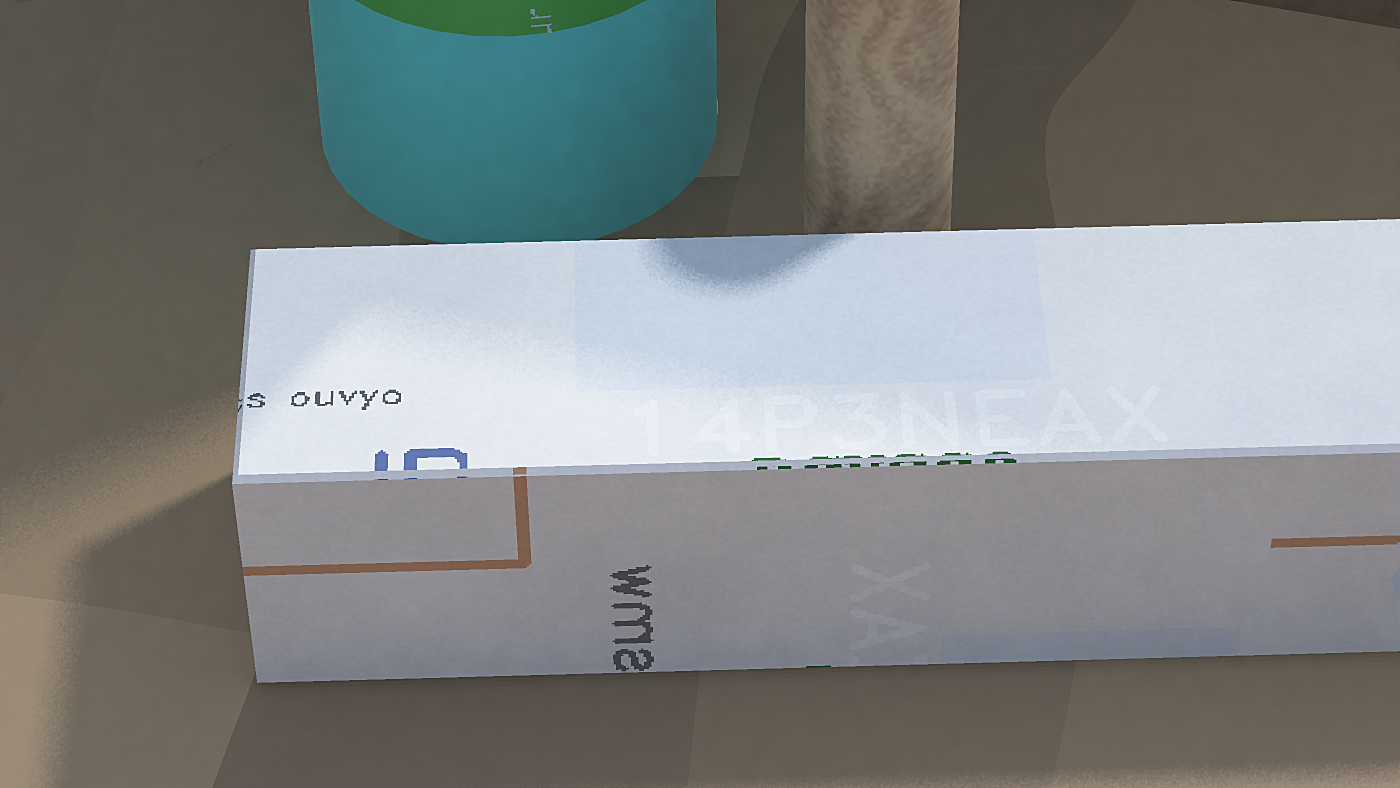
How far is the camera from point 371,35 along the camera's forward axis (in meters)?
0.577

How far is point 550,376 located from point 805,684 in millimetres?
53

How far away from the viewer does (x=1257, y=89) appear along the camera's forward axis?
62.1 centimetres

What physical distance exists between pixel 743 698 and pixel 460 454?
0.052 m

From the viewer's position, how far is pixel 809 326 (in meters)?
0.527

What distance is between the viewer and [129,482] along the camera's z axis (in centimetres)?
56.2

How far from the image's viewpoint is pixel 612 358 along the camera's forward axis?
1.716 ft

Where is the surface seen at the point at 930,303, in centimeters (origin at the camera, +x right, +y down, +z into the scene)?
(3.0, -1.2, 53.0)

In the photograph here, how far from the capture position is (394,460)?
51.0cm

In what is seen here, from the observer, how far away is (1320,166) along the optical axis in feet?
1.994

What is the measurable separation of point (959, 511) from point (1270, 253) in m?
0.058

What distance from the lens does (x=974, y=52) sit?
628 mm

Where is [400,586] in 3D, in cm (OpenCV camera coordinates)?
(-3.8, 2.5, 52.2)

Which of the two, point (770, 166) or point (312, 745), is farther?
point (770, 166)

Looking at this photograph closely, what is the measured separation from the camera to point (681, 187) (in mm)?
605

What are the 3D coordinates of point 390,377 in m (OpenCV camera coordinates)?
(-0.040, -0.002, 0.521)

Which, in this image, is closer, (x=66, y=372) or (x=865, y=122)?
(x=865, y=122)

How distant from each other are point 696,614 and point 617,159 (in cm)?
8.9

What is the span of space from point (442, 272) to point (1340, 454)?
119mm

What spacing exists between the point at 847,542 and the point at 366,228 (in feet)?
0.375
